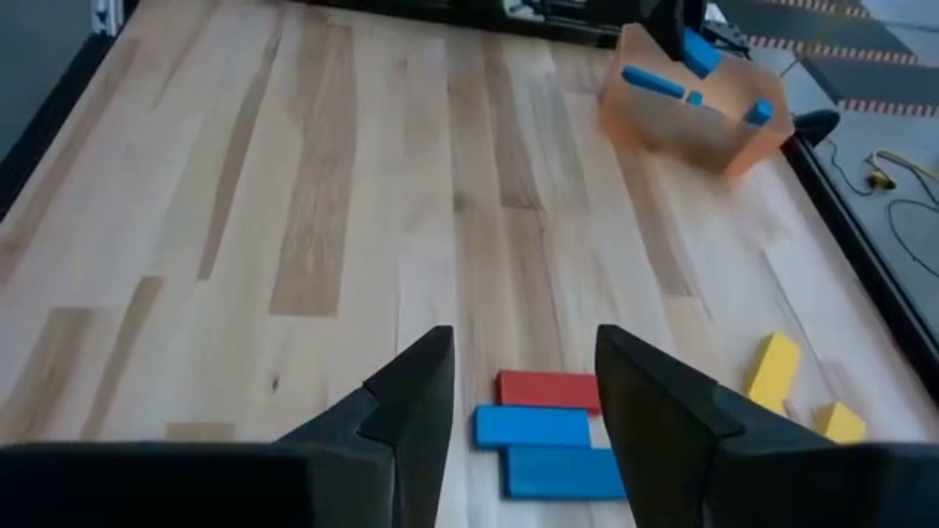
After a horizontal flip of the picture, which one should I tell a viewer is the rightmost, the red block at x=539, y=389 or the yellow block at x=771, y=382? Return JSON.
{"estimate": "the red block"}
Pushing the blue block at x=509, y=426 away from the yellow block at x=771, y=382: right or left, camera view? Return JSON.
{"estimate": "left"}
